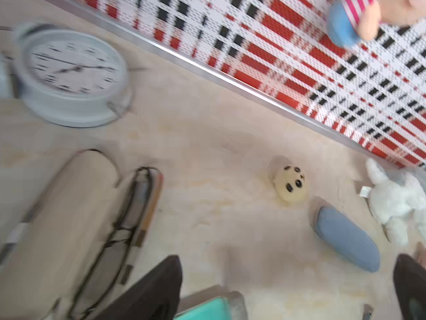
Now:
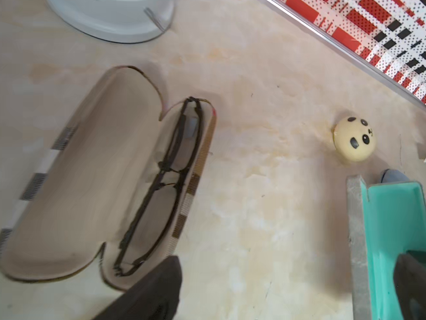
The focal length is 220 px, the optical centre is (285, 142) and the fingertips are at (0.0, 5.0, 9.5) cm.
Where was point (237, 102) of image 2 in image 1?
[186, 164]
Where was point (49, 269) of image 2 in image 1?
out of view
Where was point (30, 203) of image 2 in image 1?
[0, 268]
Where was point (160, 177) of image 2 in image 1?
[112, 235]
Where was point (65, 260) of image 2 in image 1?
[24, 316]
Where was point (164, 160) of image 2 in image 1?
[117, 221]
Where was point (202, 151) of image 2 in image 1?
[150, 210]
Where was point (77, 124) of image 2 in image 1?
[44, 201]
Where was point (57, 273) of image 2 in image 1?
out of view
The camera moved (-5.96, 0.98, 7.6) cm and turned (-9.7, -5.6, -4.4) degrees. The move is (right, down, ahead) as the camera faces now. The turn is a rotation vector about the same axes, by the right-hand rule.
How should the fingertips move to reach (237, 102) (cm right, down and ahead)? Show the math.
Same point in image 1: (186, 164)
Lens distortion: small
With the camera's turn undone = (186, 164) rotated by (9.7, 5.6, 4.4) degrees = (211, 120)
Shift in x = 211 − 237 = -26 px
Pixels from centre = 211 − 285 = -74 px
Depth = (focal length × move right − pixels from centre × move ahead) ÷ shift = (220 × (-5.96) − (-74) × 7.6) ÷ (-26) = (-1311.2 − (-562.4)) ÷ (-26) = -748.8 ÷ (-26) = 28.8 cm
Right of the camera ≈ -6.3 cm
Down from the camera ≈ -4.9 cm
Offset = (right, down, depth) − fingertips = (-6.3, -4.9, 28.8) − (0.0, 5.0, 9.5) = (-6.3, -9.9, 19.3) cm
Between the fingers? no
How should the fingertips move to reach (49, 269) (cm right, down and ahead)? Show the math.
Same point in image 1: out of view, so can't triangulate
Depth ≈ 14.9 cm
Right of the camera ≈ -16.1 cm
Down from the camera ≈ 8.1 cm
Offset = (right, down, depth) − fingertips = (-16.1, 8.1, 14.9) − (0.0, 5.0, 9.5) = (-16.1, 3.1, 5.4) cm
Between the fingers? no
